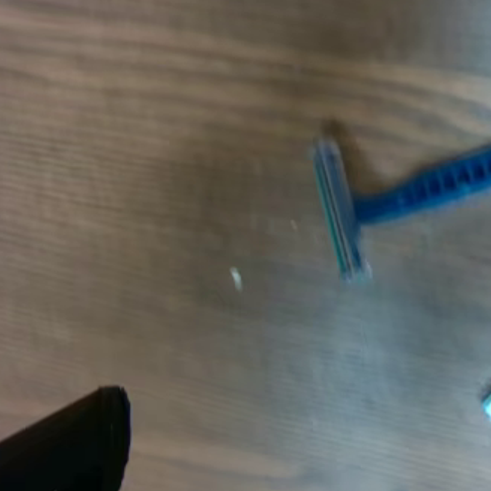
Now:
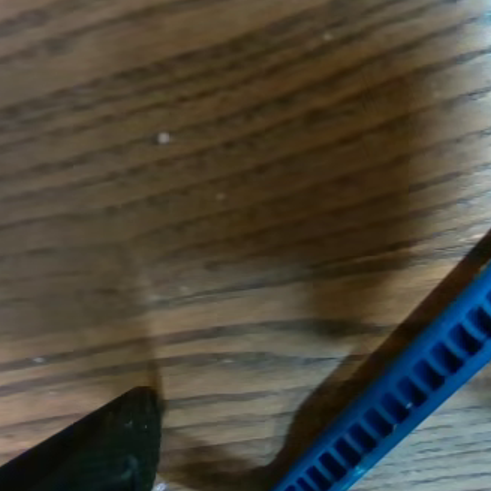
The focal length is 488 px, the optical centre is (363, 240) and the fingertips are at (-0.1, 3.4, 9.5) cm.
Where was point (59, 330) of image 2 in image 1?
[329, 54]
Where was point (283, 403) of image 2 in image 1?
[421, 154]
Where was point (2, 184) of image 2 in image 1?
out of view
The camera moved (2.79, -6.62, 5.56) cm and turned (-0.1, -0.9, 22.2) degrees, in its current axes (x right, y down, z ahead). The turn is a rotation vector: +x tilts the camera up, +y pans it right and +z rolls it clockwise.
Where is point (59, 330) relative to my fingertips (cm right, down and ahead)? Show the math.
In image 1: (329, 54)
Lens distortion: small
Without the rotation = (329, 54) rotated by (0.1, 0.9, -22.2) degrees = (269, 79)
Shift in y = 79 - 330 = -251 px
Pixels from centre = 79 - 240 = -161 px
Depth = (focal length · move down - pixels from centre · move ahead) / shift = (488 · (-6.62) - (-161) · 5.56) / (-251) = (-3230.56 - (-895.16)) / (-251) = -2335.4 / (-251) = 9.3 cm
Right of the camera = (x - centre x) · depth / focal length = (59 - 363) · 9.3 / 488 = -5.8 cm
Down from the camera = (y - centre y) · depth / focal length = (330 - 240) · 9.3 / 488 = 1.7 cm
Offset = (right, down, depth) - fingertips = (-5.8, 1.7, 9.3) - (-0.1, 3.4, 9.5) = (-5.7, -1.7, -0.2) cm
Between the fingers? no
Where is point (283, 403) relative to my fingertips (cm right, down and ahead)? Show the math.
In image 1: (421, 154)
Lens distortion: small
Without the rotation = (421, 154) rotated by (0.1, 0.9, -22.2) degrees = (392, 136)
Shift in y = 136 - 403 = -267 px
Pixels from centre = 136 - 240 = -104 px
Depth = (focal length · move down - pixels from centre · move ahead) / shift = (488 · (-6.62) - (-104) · 5.56) / (-267) = (-3230.56 - (-578.24)) / (-267) = -2652.32 / (-267) = 9.9 cm
Right of the camera = (x - centre x) · depth / focal length = (283 - 363) · 9.9 / 488 = -1.6 cm
Down from the camera = (y - centre y) · depth / focal length = (403 - 240) · 9.9 / 488 = 3.3 cm
Offset = (right, down, depth) - fingertips = (-1.6, 3.3, 9.9) - (-0.1, 3.4, 9.5) = (-1.5, -0.1, 0.4) cm
Between the fingers? yes
